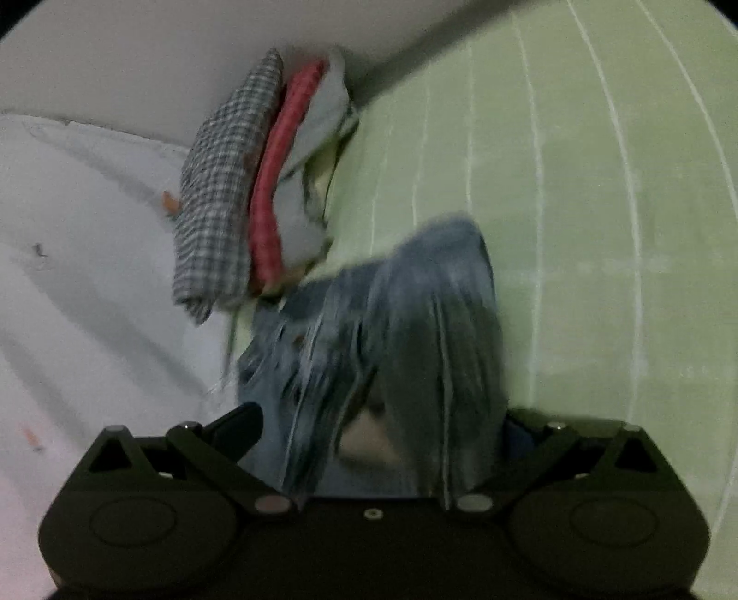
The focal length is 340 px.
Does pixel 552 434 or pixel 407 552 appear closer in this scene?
pixel 407 552

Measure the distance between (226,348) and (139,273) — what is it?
19.6 centimetres

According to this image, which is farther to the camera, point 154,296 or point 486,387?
point 154,296

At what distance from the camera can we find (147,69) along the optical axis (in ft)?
0.946

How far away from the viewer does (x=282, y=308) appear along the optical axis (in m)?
0.357

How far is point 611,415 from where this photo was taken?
0.099 m

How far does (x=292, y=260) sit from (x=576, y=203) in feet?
0.738

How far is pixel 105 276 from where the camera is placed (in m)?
0.418

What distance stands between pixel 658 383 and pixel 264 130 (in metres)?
0.339

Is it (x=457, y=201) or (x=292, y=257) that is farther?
(x=292, y=257)

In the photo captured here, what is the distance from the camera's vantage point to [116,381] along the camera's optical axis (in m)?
0.423

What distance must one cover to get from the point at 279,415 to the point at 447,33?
378 mm

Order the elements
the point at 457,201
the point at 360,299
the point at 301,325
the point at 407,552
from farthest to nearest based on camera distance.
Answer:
the point at 301,325, the point at 360,299, the point at 457,201, the point at 407,552

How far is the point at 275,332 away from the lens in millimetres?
348

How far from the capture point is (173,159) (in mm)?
483

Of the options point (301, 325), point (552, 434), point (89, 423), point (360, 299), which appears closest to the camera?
point (552, 434)

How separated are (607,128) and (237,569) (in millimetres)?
191

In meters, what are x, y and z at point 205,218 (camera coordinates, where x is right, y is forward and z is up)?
(-0.141, 0.251, 0.084)

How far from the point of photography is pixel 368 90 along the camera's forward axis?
32.0 centimetres

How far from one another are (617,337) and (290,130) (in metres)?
0.292

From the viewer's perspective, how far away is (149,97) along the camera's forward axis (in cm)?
34.7

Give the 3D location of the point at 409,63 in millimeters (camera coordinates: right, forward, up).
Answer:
(32, 264, 247)

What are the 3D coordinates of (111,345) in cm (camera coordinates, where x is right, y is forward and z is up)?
(-41.4, 42.3, -4.1)
